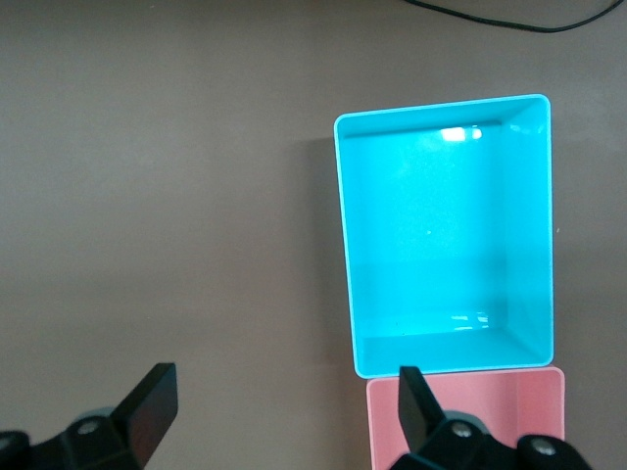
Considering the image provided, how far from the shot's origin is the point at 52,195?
0.563 metres

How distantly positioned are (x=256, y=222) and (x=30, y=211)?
0.344 metres

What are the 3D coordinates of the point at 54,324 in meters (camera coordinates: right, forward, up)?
(-0.410, 0.588, -0.138)

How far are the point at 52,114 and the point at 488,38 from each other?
626mm

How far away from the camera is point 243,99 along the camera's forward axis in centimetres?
53.3

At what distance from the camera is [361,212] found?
0.545m

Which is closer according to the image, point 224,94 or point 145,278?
point 224,94

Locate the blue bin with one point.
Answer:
[348,246]

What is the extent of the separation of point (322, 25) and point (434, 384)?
1.779ft

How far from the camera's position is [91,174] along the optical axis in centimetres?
55.6

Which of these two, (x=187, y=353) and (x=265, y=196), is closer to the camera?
(x=265, y=196)

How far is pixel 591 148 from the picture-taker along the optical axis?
52.0cm

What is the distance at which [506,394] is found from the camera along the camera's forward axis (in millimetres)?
566

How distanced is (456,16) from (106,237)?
23.21 inches

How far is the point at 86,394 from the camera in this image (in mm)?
600

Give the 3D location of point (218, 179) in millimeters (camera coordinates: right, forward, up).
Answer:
(-140, 549, 83)

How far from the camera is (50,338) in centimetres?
59.1
